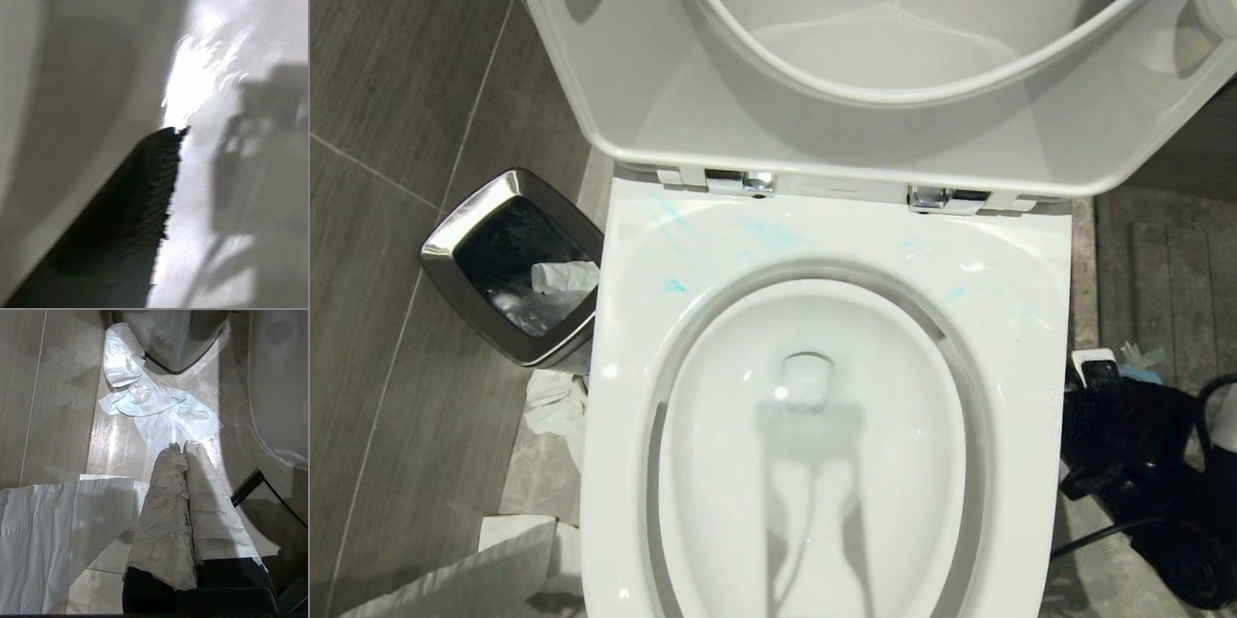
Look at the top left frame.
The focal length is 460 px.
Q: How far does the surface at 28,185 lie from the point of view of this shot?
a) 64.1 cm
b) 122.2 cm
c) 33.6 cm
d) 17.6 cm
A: c)
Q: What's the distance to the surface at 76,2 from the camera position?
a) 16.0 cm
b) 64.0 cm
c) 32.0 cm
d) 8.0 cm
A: c)
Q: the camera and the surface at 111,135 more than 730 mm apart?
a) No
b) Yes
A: a)
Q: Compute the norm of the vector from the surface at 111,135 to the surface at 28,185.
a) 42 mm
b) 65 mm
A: b)
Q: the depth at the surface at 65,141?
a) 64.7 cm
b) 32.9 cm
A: b)
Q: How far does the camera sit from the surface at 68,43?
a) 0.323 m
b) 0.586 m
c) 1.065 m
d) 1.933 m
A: a)
